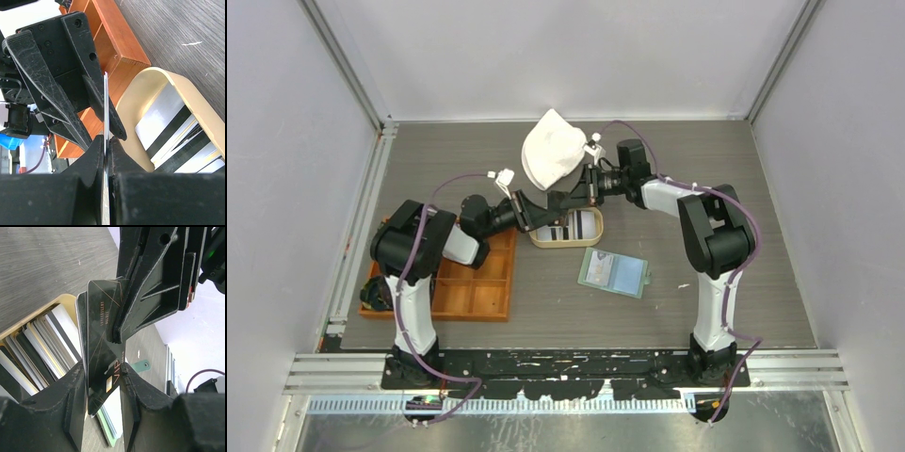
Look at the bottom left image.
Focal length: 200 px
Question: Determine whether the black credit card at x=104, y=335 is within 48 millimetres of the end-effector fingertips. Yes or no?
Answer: yes

